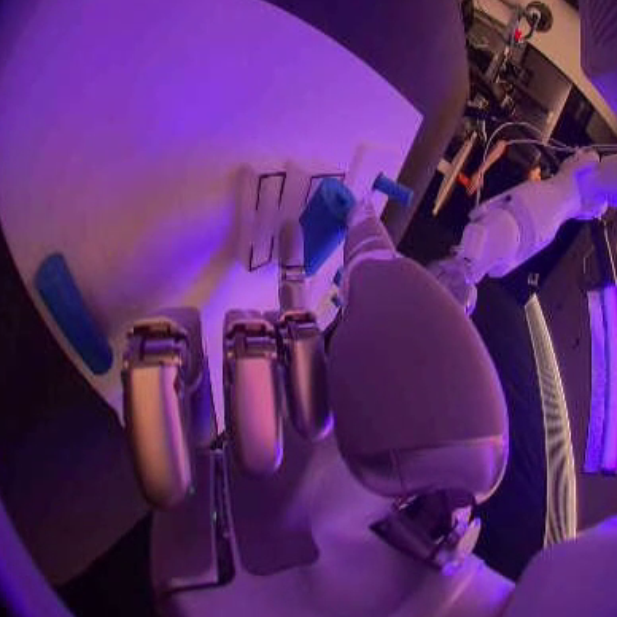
the spot at (169,288)-the spot at (377,145) closer to camera:
the spot at (169,288)
direct distance the spot at (380,132)–the spot at (217,288):
18.8cm
lens-to-spot at (272,124) distance:
9.7cm
farther-by the spot at (380,132) vs the spot at (294,65):
9.4cm
